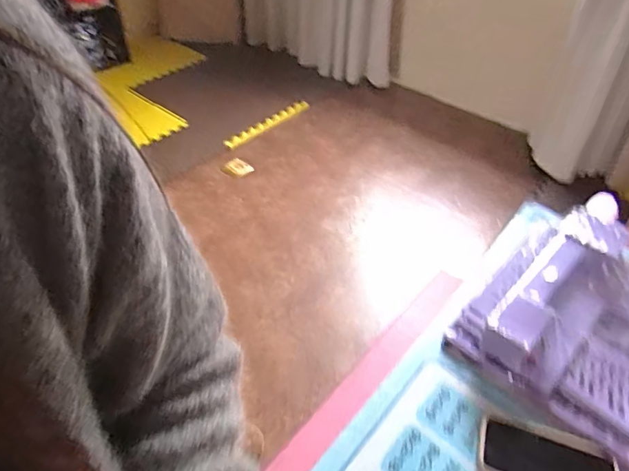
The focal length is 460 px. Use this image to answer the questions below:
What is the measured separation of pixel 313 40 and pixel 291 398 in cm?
123.8

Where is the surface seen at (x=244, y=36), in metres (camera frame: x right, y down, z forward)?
(-0.271, -0.772, 1.757)

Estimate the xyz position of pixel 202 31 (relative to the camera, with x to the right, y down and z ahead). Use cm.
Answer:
(-44.4, -81.1, 180.1)

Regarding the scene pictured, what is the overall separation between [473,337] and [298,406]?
0.69 m

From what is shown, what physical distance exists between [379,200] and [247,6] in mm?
889

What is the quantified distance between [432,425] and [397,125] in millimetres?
1244

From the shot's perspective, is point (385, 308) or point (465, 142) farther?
point (465, 142)

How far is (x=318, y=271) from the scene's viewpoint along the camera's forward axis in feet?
4.63

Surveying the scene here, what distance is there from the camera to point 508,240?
76.1 cm

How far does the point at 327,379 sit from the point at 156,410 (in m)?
0.99

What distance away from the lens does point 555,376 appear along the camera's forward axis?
547 mm

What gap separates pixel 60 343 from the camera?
19.6 cm

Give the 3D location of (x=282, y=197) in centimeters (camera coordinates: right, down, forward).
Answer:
(-10.4, -12.7, 153.3)

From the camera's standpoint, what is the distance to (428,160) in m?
1.58

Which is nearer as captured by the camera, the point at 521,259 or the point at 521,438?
the point at 521,438

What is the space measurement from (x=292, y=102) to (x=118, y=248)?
1555 millimetres

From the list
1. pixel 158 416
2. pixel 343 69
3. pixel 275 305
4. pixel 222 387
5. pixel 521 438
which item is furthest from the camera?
pixel 343 69

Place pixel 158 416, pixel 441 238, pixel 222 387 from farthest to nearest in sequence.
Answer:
pixel 441 238
pixel 222 387
pixel 158 416

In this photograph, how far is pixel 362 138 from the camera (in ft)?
5.32

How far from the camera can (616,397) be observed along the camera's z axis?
1.754 feet

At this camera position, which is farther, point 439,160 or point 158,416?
point 439,160

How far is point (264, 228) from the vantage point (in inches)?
58.12

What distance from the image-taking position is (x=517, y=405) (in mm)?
546
